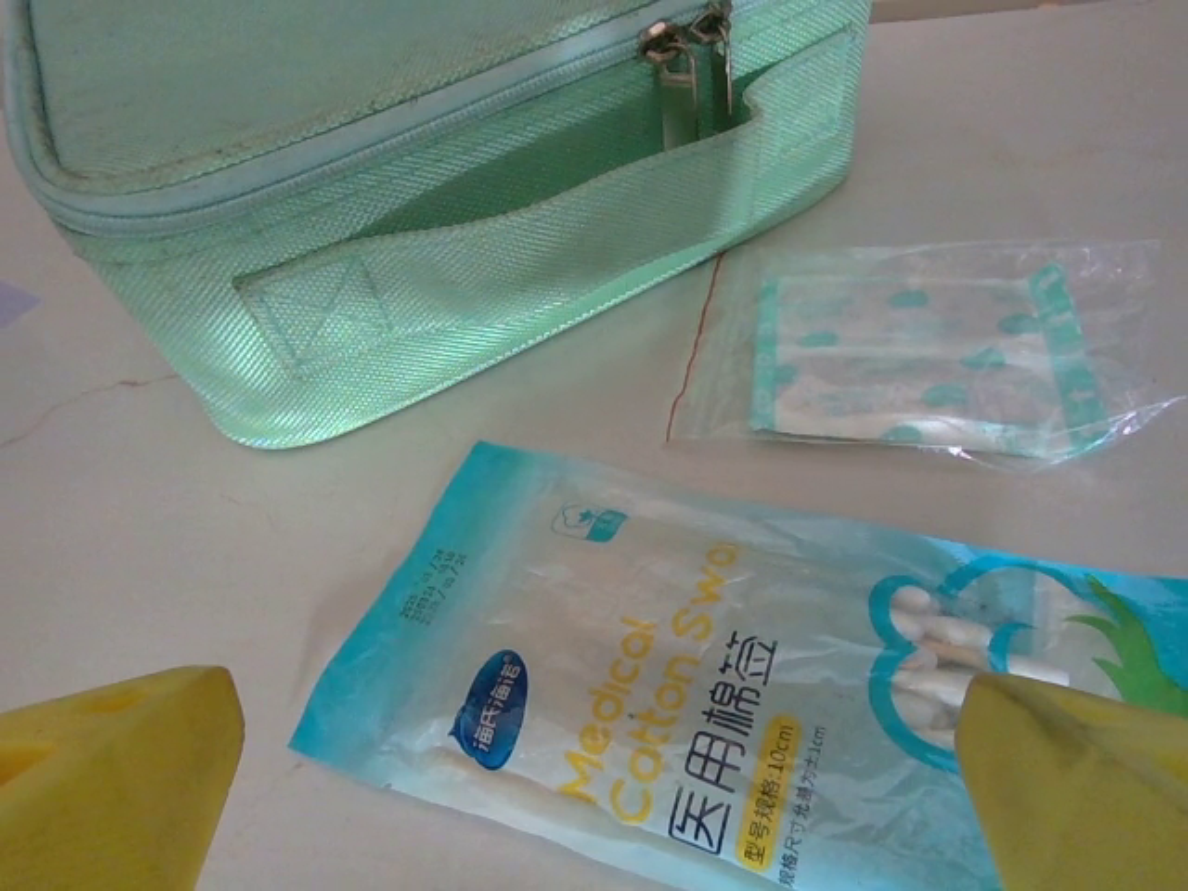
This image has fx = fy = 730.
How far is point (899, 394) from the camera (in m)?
0.197
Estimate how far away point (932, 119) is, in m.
0.290
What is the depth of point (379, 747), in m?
0.155
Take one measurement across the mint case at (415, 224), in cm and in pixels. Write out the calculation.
Actual size ~ 20.0 cm
Edges: (56, 224), (774, 224)
Size in pixels = 774 - 56 = 718 px
